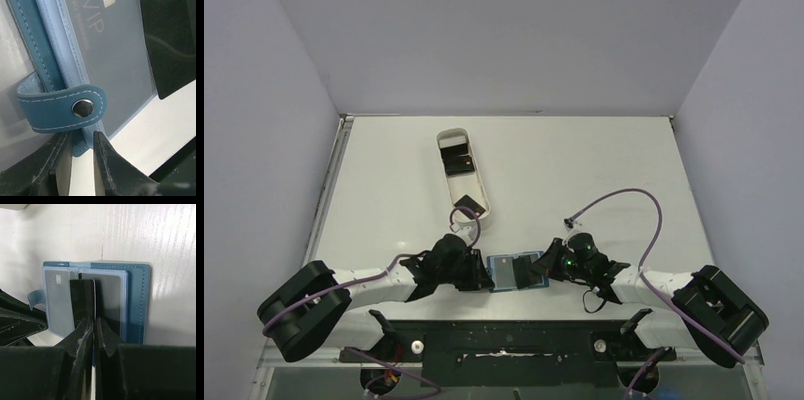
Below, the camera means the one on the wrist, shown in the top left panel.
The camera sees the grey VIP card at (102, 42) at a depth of 14.2 centimeters.
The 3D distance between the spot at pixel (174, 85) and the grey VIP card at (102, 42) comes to 7.6 centimeters.
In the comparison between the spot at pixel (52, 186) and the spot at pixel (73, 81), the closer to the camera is the spot at pixel (52, 186).
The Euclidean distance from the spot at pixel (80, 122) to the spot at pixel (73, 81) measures 2.4 centimeters.
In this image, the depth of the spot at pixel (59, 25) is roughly 12.3 centimeters.
